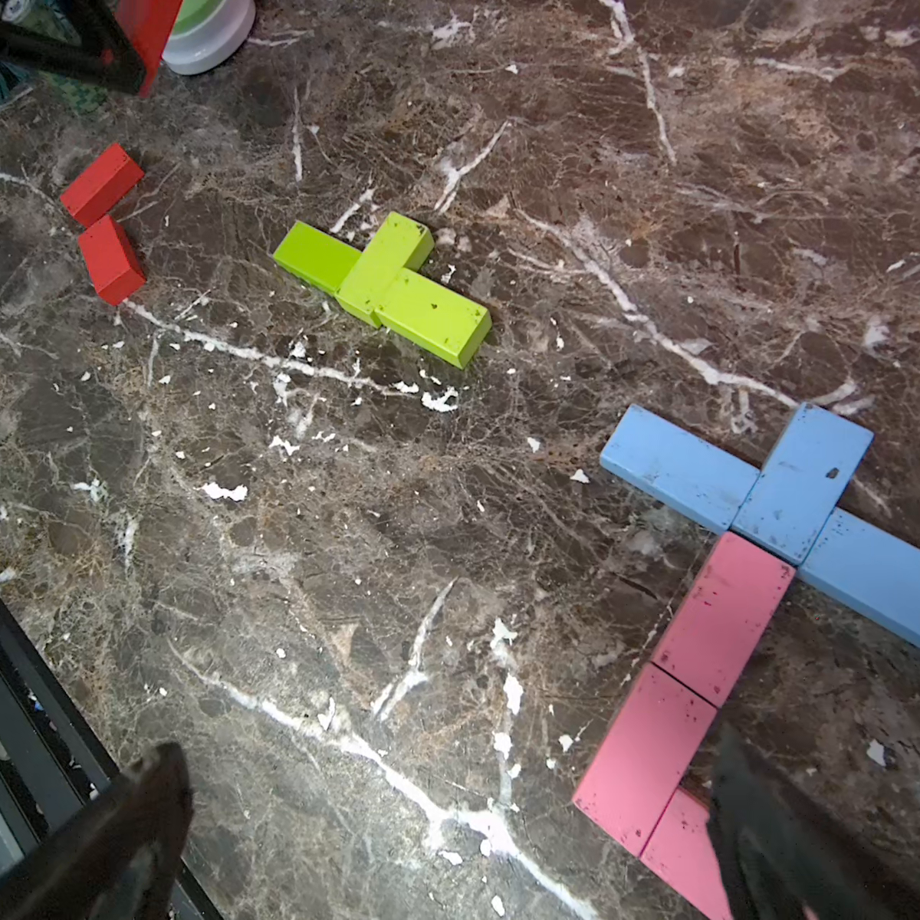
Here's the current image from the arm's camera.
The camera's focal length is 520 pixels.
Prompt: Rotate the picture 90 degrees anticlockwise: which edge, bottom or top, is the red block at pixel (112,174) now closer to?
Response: bottom

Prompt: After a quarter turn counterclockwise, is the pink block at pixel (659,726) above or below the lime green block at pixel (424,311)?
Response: above

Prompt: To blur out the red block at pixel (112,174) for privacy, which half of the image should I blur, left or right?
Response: left

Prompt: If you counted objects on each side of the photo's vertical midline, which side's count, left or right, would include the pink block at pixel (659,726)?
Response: right

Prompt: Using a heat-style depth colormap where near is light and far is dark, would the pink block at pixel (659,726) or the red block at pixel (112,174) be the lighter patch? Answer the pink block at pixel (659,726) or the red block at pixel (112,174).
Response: the pink block

